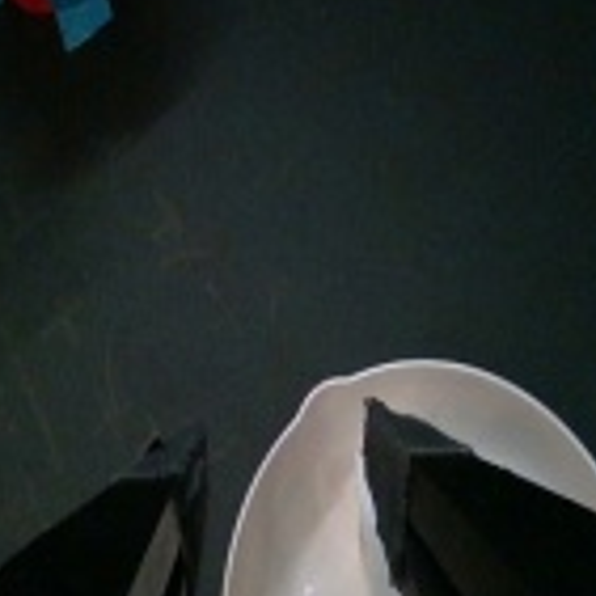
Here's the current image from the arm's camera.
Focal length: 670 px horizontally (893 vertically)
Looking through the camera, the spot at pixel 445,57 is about 11 in away.
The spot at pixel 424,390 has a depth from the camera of 8 in.
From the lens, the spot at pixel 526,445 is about 8 in away.
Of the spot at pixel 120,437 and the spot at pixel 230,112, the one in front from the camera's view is the spot at pixel 120,437.
